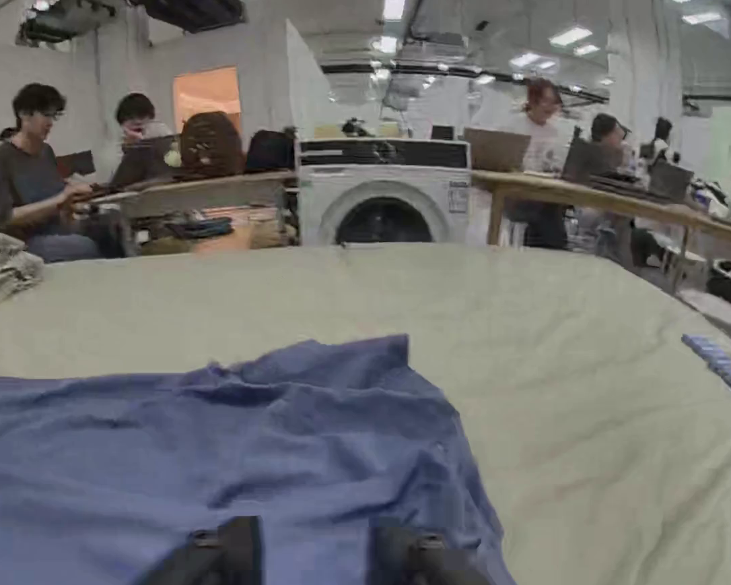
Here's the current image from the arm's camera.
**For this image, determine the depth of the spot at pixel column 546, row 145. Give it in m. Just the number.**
2.0

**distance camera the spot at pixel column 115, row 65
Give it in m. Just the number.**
4.5

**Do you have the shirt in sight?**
Yes

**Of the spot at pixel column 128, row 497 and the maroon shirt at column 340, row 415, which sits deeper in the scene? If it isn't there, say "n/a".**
n/a

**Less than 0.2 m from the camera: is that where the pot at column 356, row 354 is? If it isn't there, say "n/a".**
n/a

